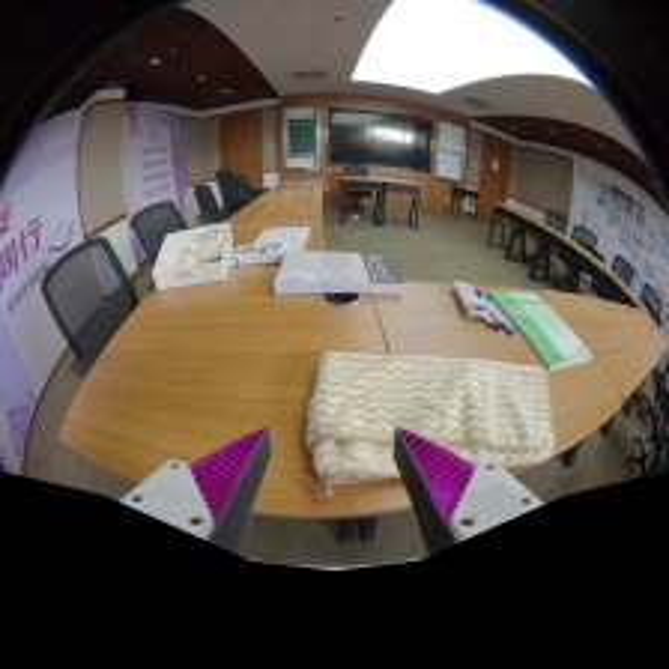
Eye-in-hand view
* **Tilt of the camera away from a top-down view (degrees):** 52
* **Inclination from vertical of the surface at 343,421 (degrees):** 83
